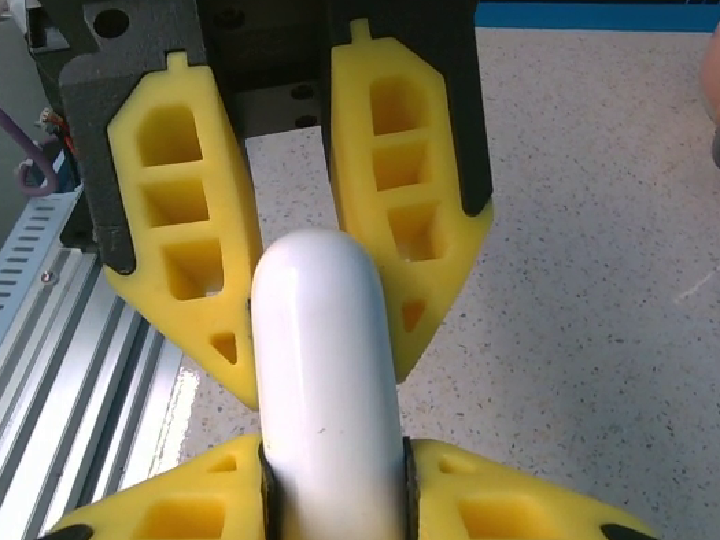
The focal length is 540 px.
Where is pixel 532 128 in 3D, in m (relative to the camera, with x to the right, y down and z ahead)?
(0.159, -0.131, 0.503)

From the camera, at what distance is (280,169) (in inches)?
18.55

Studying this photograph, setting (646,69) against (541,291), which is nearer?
(541,291)

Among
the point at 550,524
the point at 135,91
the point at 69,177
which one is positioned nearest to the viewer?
the point at 550,524

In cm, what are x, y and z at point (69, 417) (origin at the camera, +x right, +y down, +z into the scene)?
(-18.8, 9.5, 33.6)

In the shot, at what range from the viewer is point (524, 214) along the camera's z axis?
0.439 metres

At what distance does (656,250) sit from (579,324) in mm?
99

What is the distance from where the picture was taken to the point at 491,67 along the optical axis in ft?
1.838

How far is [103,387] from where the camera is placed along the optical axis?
349 mm

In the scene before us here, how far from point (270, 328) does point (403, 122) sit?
0.049 metres

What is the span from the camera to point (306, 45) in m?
0.125

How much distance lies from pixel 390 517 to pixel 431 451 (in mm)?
13

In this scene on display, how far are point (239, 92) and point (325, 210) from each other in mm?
308

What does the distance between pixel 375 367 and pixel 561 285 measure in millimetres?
350

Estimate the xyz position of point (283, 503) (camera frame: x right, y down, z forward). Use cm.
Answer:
(-1.1, 3.3, 7.5)

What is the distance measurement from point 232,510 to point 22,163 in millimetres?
503

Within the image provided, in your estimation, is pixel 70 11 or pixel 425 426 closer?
pixel 70 11

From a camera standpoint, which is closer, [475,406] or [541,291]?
[475,406]

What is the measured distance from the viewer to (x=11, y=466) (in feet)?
1.036

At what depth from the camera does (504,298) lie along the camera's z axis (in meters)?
0.391

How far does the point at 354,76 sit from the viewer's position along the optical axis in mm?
94

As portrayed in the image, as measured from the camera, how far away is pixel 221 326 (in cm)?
9.3

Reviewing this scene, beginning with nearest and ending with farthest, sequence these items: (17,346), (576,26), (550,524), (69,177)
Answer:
1. (550,524)
2. (17,346)
3. (69,177)
4. (576,26)
